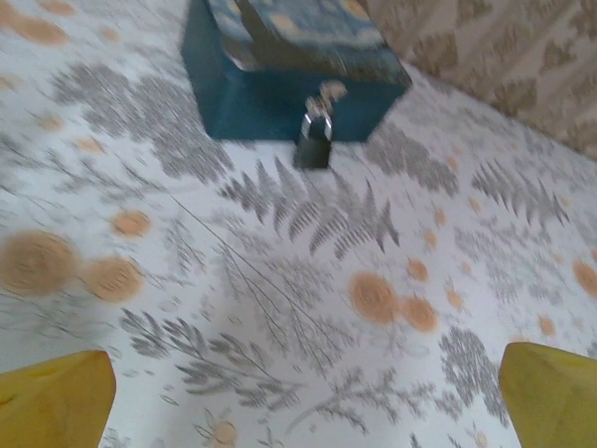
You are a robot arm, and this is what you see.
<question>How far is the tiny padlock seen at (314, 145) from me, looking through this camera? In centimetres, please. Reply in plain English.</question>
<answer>It's about 31.7 centimeters away.</answer>
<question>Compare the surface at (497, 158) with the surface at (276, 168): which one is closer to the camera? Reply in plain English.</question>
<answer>The surface at (276, 168) is nearer.</answer>
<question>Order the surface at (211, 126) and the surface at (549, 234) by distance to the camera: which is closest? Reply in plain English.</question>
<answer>The surface at (211, 126), I think.</answer>
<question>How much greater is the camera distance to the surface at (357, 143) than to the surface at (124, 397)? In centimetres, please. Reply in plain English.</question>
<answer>Approximately 19.3 centimeters.</answer>
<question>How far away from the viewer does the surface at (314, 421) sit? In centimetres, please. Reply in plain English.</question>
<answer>Close to 22.0 centimeters.</answer>
